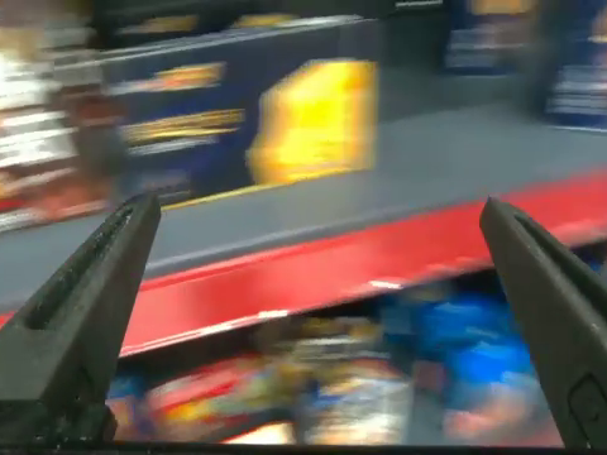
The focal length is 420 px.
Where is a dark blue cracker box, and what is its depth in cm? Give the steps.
Location: (245, 101)
Opposite edges: (236, 31), (262, 185)
Size in pixels = sqrt((262 - 236)^2 + (185 - 31)^2) = 156 px
True size ≈ 10.0 cm
Distance from the camera = focal length * true size / size in pixels = 420 * 10.0 / 156 = 26.9 cm
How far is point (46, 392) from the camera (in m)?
0.067
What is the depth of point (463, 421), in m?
0.558
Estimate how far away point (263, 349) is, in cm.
58.8
